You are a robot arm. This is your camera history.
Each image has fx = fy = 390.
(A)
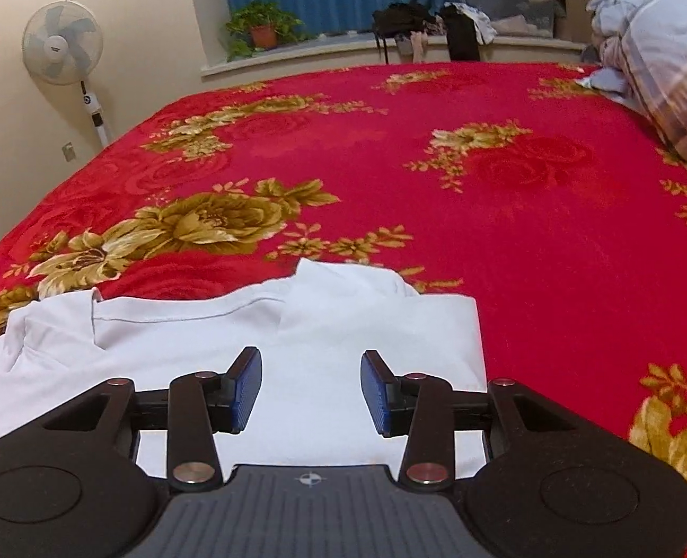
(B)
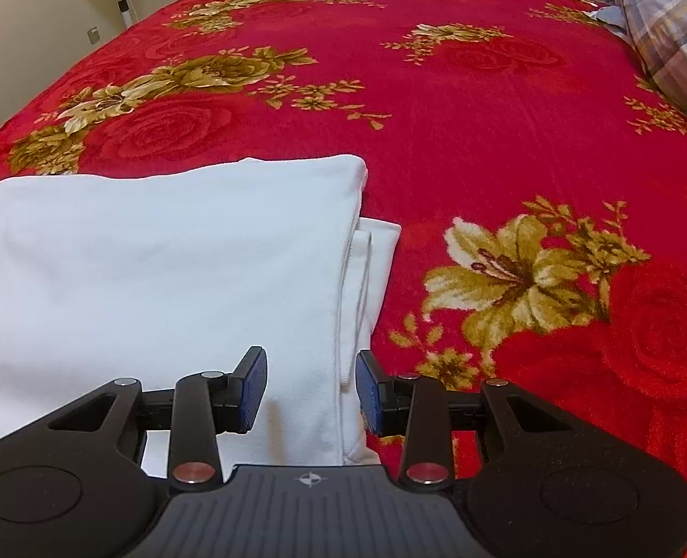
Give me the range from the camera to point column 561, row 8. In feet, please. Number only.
3
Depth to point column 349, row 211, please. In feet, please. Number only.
1
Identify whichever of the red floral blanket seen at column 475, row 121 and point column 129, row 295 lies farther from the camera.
red floral blanket seen at column 475, row 121
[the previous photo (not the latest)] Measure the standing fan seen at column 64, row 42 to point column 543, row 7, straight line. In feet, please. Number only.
8
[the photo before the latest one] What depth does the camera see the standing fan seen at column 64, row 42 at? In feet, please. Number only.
4
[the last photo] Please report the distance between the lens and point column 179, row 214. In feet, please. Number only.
1
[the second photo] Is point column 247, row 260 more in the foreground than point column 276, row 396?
No
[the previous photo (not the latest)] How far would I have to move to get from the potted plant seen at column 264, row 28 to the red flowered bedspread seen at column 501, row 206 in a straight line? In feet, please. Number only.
7
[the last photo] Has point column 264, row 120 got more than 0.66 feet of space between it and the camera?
Yes
